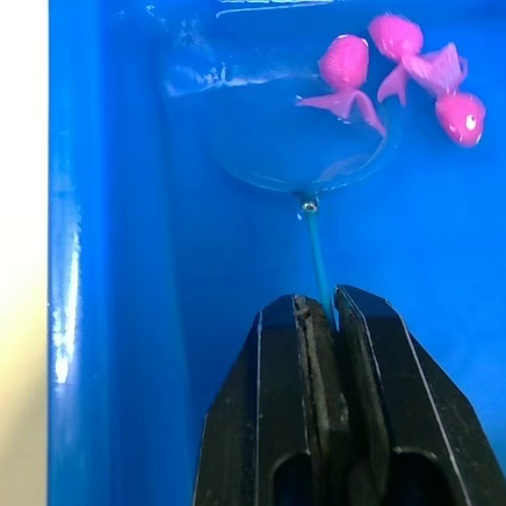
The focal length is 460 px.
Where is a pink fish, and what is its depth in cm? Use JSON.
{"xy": [342, 66], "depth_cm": 15.8}
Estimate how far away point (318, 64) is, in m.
0.168
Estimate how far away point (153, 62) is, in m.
0.160
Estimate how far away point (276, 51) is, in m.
0.171
